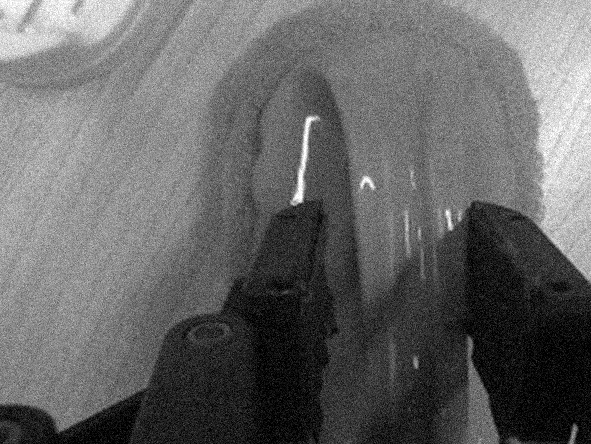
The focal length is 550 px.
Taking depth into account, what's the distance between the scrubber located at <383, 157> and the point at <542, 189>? 7.8 centimetres
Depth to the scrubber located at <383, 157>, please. 9.4 centimetres
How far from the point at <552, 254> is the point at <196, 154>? 10.4 centimetres
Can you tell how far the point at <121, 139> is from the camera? 15.8 centimetres
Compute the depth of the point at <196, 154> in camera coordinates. 15.7 centimetres
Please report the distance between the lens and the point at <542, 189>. 15.0 centimetres
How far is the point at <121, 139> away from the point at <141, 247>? 3.1 centimetres
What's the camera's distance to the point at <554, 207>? 15.1 centimetres
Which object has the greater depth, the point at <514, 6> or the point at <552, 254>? The point at <514, 6>
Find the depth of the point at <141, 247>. 15.9 centimetres
